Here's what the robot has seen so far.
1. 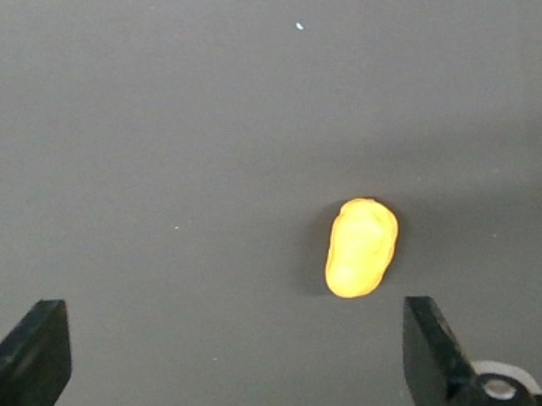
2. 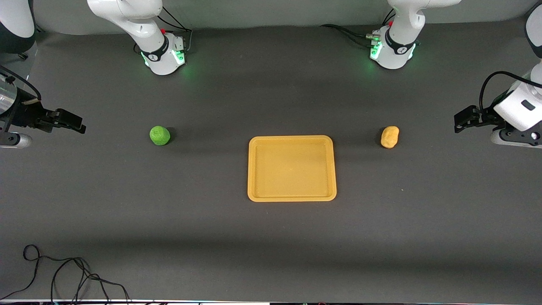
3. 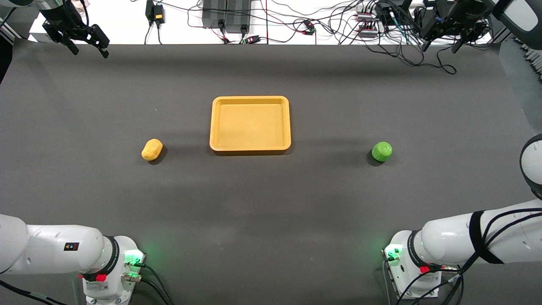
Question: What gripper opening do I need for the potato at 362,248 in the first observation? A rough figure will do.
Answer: 0.06 metres

